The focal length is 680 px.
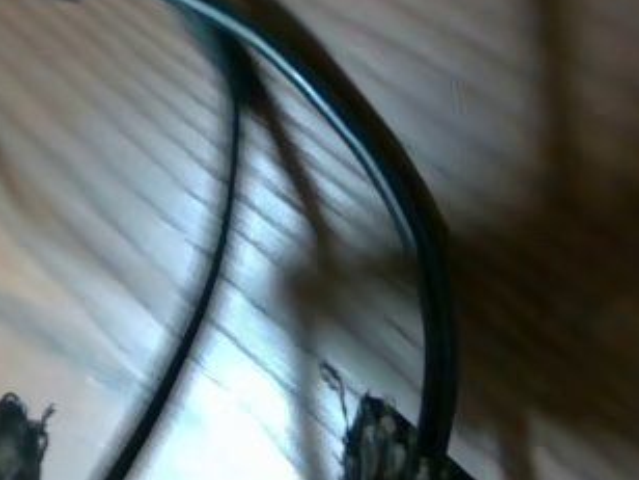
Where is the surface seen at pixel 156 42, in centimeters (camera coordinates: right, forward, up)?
(-2.9, 11.6, 3.5)

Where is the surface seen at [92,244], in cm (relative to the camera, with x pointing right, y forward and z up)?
(-4.6, 13.1, -0.1)

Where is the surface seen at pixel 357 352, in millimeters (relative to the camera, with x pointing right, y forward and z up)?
(6, 117, -19)

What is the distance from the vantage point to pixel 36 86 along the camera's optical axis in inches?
5.00

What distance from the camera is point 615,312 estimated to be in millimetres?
102

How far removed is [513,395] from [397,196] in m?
0.035

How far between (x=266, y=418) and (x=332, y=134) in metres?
0.054

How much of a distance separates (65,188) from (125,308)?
0.090 feet

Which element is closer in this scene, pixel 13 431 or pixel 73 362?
pixel 13 431

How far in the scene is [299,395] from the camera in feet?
0.402

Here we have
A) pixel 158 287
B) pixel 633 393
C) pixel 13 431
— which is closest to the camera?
pixel 13 431

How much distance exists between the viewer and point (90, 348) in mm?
138

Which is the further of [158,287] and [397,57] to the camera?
[158,287]

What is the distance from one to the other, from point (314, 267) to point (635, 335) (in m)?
0.046

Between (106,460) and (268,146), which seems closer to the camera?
(268,146)

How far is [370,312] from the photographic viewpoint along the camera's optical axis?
0.115m

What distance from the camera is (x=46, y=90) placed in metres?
0.127

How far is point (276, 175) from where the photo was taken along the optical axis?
11.4cm

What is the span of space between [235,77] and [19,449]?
0.221ft

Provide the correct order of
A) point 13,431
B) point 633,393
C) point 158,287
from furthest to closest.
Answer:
point 158,287
point 633,393
point 13,431

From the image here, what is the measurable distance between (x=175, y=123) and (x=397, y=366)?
5.6cm

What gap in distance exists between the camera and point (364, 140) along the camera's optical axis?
107mm

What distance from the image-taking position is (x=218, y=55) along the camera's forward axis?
0.370 ft
